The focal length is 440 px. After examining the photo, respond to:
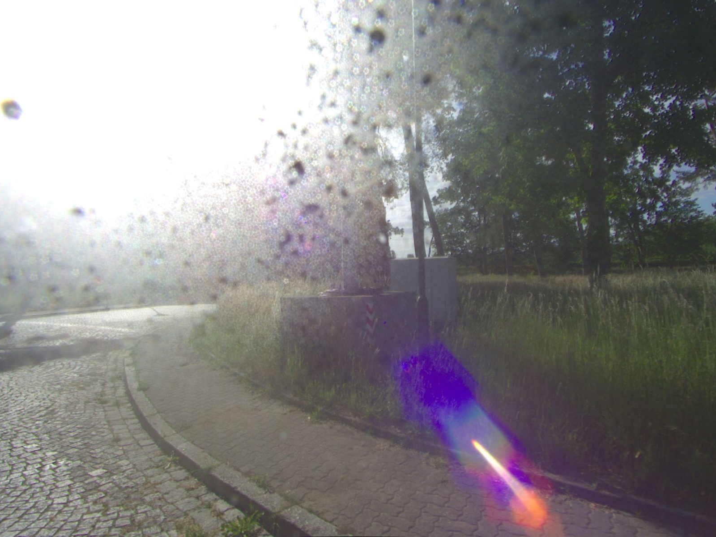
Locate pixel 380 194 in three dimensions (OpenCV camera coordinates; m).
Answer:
(0.63, -2.01, 12.58)

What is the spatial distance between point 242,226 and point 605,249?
143 ft

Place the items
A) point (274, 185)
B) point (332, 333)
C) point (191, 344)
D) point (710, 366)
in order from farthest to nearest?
point (274, 185), point (191, 344), point (332, 333), point (710, 366)

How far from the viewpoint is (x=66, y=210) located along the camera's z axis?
157ft

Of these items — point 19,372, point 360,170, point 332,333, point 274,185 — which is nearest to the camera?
point 332,333

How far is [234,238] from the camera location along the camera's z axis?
5092 centimetres

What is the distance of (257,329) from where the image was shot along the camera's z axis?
671 cm

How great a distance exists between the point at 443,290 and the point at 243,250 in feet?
155

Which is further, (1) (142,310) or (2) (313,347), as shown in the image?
(1) (142,310)

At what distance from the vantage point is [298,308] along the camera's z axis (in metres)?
5.73

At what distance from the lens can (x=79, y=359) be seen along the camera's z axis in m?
8.72

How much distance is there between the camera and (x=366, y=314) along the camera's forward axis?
523 cm

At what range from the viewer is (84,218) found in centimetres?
4632

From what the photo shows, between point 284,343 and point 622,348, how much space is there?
381cm

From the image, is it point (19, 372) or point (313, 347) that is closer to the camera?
point (313, 347)

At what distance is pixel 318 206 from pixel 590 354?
1597cm

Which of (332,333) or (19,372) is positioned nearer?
(332,333)

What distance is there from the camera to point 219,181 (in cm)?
2121

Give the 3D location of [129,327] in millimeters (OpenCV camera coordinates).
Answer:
(-7189, 1786, 13632)

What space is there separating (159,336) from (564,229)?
1481cm

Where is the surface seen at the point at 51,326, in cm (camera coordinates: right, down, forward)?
(-993, 179, 1397)

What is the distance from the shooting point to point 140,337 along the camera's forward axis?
36.0 ft

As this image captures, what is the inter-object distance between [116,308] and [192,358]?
16755 millimetres
